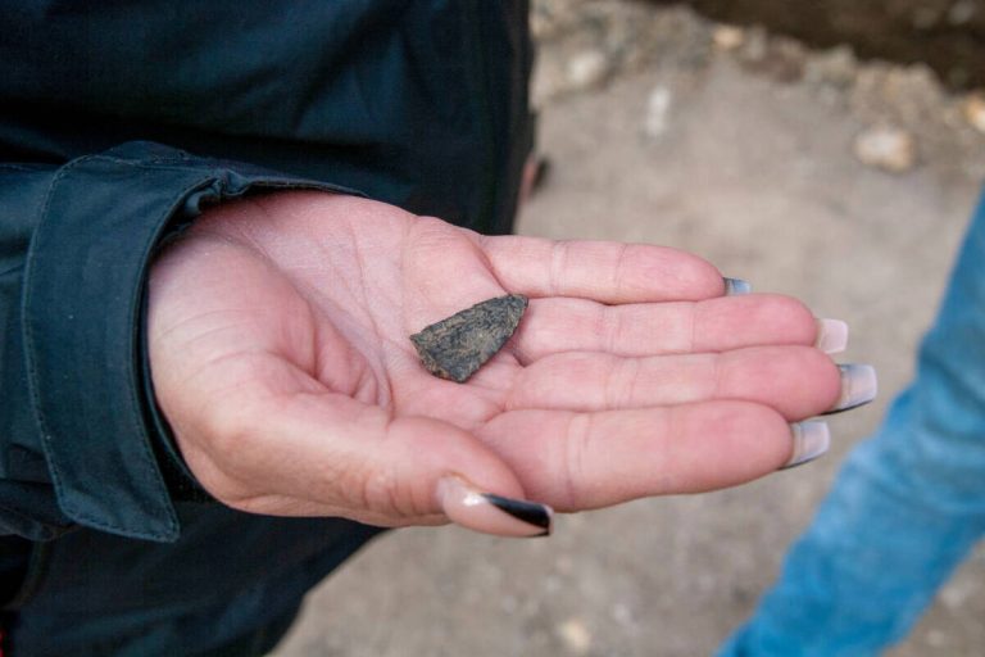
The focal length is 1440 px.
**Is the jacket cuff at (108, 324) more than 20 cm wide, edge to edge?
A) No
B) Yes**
A

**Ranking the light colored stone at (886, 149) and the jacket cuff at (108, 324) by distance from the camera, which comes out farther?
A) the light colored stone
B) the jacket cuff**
A

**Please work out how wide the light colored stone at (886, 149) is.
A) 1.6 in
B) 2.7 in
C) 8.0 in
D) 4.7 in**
A

